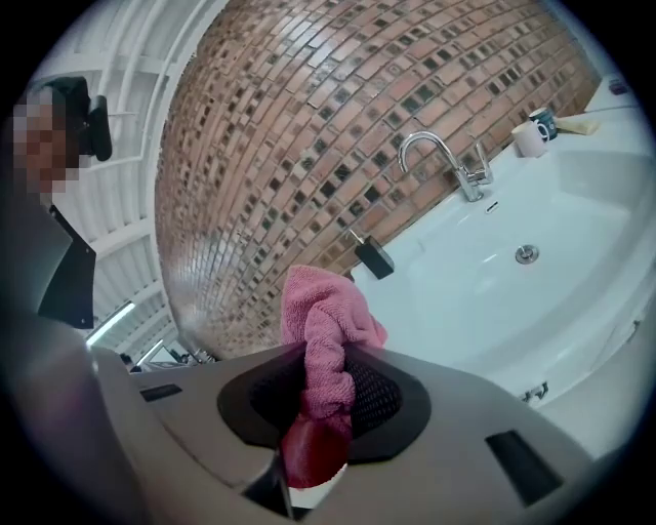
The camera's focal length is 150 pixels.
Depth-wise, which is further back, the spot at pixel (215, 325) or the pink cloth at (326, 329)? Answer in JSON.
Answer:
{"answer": "spot at pixel (215, 325)"}
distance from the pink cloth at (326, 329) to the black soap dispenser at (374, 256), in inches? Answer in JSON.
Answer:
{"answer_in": 17.0}
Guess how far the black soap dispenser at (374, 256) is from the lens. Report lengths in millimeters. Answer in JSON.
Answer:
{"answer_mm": 493}
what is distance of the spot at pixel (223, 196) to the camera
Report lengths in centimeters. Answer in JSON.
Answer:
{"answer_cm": 71.4}
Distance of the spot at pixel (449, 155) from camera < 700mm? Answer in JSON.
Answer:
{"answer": true}
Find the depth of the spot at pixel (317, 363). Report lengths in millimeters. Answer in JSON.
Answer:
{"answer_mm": 86}
